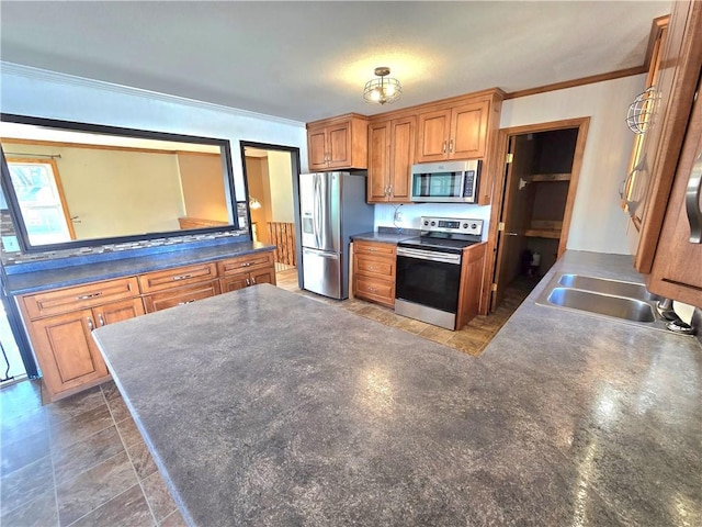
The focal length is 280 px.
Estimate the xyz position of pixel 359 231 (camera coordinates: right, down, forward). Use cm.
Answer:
(11, -44, 386)

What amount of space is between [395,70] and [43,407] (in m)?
3.52

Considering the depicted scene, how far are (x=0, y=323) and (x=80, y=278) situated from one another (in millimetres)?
1473

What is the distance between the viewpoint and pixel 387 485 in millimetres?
529

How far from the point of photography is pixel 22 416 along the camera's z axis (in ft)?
6.21

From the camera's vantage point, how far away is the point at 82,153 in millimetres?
4180

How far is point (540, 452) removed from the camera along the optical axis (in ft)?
1.94

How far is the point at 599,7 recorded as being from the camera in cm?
142

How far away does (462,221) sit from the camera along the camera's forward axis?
3.26 m

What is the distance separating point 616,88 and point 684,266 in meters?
2.70

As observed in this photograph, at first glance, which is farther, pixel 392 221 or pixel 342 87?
pixel 392 221

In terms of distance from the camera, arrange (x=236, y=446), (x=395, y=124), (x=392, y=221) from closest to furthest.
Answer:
(x=236, y=446) → (x=395, y=124) → (x=392, y=221)

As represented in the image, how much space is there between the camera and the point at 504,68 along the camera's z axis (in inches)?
84.1

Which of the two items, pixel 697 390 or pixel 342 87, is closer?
pixel 697 390

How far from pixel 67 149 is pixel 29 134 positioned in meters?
1.48

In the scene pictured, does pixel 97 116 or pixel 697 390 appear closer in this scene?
pixel 697 390

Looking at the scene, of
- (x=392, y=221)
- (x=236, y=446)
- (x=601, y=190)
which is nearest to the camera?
(x=236, y=446)

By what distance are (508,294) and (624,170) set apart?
1.98 m

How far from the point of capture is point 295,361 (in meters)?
0.96

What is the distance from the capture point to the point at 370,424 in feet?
2.24

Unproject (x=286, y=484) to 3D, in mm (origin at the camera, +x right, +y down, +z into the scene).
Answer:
(-122, 421, 537)

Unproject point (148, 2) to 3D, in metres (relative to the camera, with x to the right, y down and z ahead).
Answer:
(-0.96, -1.24, 1.34)

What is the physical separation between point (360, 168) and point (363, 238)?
0.92 metres
